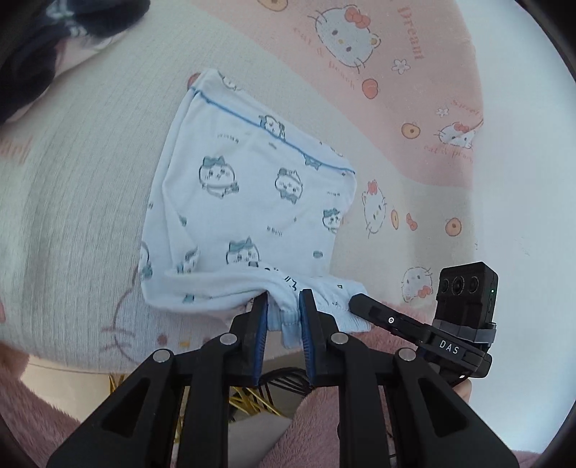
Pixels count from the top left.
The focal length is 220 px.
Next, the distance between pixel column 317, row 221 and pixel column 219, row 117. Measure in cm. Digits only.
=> 16.4
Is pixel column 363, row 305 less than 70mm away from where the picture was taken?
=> No
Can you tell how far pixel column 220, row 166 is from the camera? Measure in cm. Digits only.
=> 17.9
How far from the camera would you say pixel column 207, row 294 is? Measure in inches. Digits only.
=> 5.2
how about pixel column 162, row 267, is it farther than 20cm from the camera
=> No
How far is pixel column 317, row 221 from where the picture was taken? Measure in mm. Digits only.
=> 269
